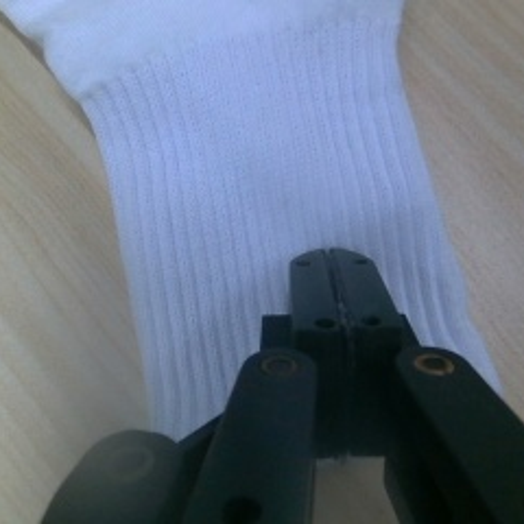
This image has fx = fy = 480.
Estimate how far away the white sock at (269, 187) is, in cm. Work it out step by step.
Real size ≈ 7.4 cm
Opposite edges: (118, 226), (419, 149)
Size in pixels = sqrt((419 - 118)^2 + (226 - 149)^2) = 311 px
Depth = focal length * real size / size in pixels = 480 * 7.4 / 311 = 11.4 cm
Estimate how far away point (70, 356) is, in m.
0.12
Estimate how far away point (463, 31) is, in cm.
11.8
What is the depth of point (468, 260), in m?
0.12
